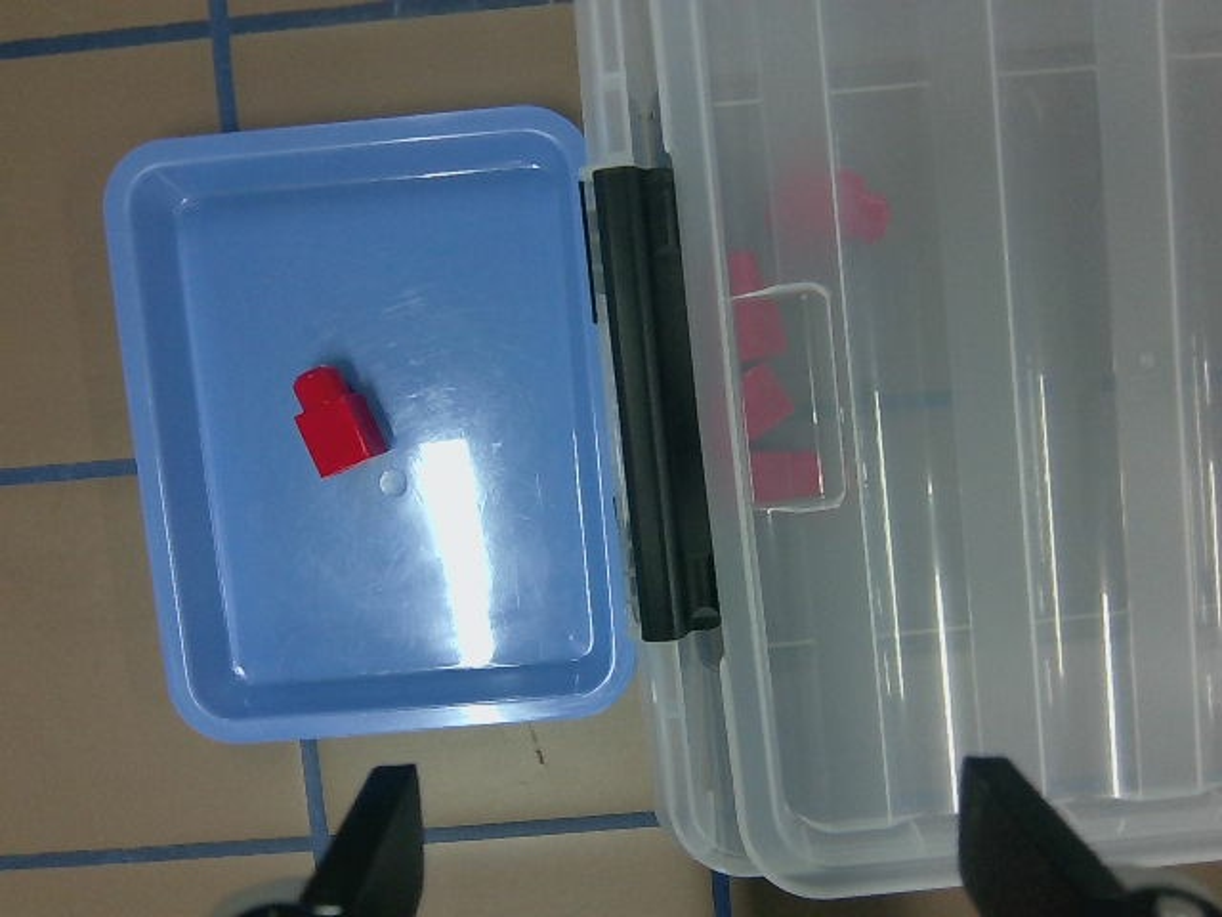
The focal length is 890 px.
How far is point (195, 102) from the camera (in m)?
0.494
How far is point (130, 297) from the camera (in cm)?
48.0
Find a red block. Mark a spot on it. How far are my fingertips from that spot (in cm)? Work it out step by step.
Where the fingertips would meet: pixel (684, 779), depth ~ 16.0 cm
Red block: pixel (340, 434), depth ~ 48.1 cm
Ahead = object depth - fingertip depth = 48.1 - 16.0 = 32.1 cm
Right of the fingertips ~ -16.2 cm
Down from the fingertips ~ -7.2 cm
Distance = sqrt(ahead**2 + right**2 + down**2) = sqrt(32.1**2 + (-16.2)**2 + (-7.2)**2) = 36.7 cm
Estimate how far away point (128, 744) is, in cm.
53.3
